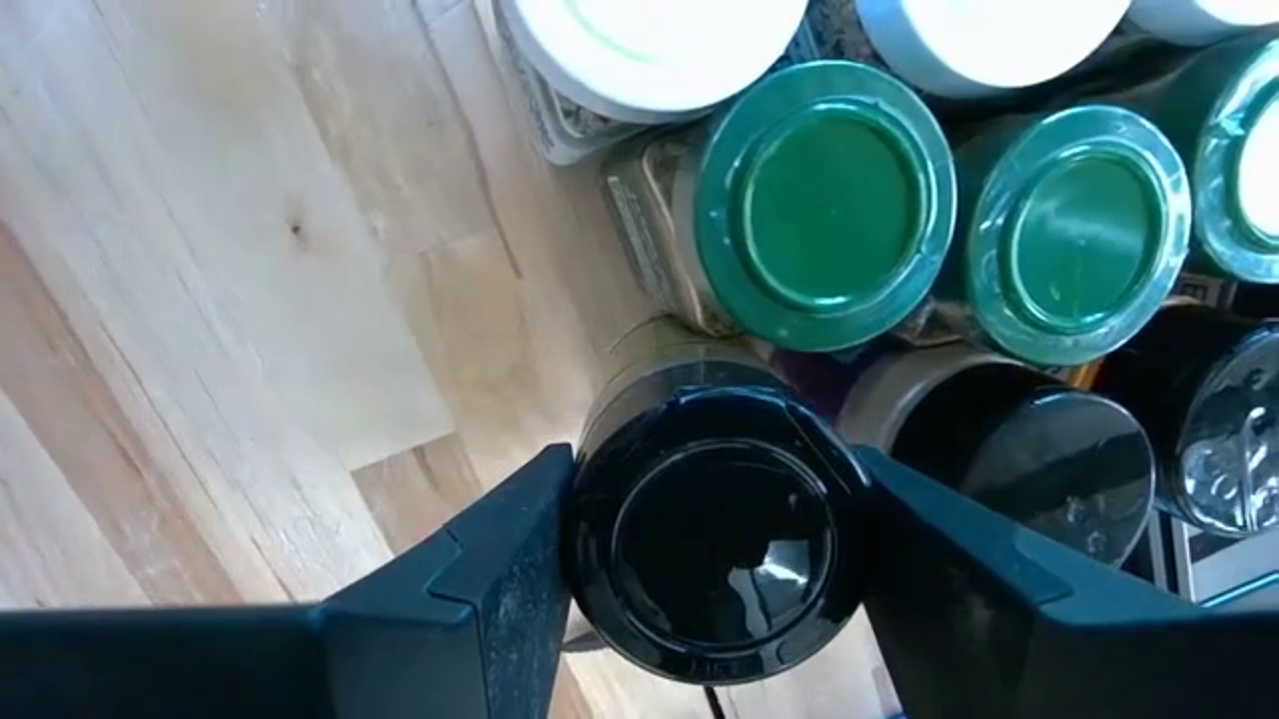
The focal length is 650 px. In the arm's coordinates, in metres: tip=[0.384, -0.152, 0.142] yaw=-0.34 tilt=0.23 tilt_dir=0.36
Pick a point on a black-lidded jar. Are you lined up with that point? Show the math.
Black-lidded jar: pixel (714, 538)
Spot straight below the gripper: (717, 472)
Offset right in the image ≈ -0.006 m
Offset up in the image ≈ -0.001 m
Image right, in the arm's axes = (cos(yaw), sin(yaw)) = (cos(-0.34), sin(-0.34)) = (0.943, -0.333)
Image up, in the arm's axes = (-sin(yaw), cos(yaw)) = (0.333, 0.943)
Move = offset right × image right + offset up × image up = -0.006 × (0.943, -0.333) + (-0.001) × (0.333, 0.943) = (-0.006, 0.001) m
Target = tip + move = (0.384, -0.152) + (-0.006, 0.001) = (0.378, -0.151) m
Distance to move = √((-0.006)² + 0.001²) = 0.006 m
Lined up (within 0.02 m)? 0.006 < 0.02, so yes
